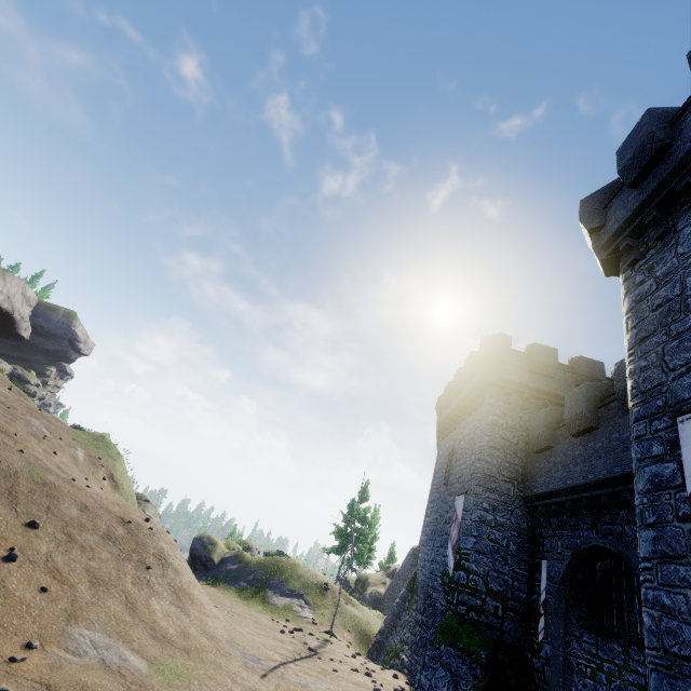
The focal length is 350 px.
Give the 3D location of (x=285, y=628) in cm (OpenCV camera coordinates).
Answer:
(-317, 1497, 1825)

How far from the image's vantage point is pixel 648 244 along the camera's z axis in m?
9.71

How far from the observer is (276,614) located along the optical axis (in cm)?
2069

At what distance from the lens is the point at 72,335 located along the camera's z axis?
72812mm

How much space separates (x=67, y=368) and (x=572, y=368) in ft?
308

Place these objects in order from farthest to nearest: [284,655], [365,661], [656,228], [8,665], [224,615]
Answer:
1. [365,661]
2. [224,615]
3. [284,655]
4. [656,228]
5. [8,665]

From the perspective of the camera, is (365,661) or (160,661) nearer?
(160,661)

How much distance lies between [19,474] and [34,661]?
8.54m

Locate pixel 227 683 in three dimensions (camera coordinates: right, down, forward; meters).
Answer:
(-3.01, 8.63, 8.80)

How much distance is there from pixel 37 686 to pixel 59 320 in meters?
85.3

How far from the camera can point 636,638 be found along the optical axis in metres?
10.4

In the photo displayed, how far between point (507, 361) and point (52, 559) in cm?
2114

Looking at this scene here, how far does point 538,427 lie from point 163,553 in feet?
55.8

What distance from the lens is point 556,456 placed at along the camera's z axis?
1509cm

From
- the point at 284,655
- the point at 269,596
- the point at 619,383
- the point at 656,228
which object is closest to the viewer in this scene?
the point at 656,228

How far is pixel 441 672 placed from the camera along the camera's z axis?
1298cm

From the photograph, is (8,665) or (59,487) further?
(59,487)

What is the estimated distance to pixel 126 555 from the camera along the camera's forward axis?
12039 millimetres

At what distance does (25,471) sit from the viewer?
1303 centimetres

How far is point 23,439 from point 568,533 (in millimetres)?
23780

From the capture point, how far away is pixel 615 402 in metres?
12.4

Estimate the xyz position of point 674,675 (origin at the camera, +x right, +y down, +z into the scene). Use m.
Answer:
(5.34, 5.36, 5.61)

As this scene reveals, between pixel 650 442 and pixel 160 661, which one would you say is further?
pixel 160 661
